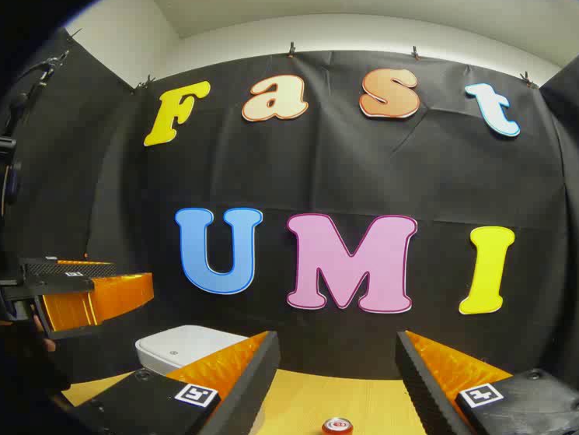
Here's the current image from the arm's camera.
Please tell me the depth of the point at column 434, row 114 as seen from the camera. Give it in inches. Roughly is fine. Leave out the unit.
25

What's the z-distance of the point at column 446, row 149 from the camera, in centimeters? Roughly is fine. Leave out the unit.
61

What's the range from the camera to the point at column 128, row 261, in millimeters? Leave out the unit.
742

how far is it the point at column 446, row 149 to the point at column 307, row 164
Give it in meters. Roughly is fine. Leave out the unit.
0.43

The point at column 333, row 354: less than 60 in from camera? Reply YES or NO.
YES

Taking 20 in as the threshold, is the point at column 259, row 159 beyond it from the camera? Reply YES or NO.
YES

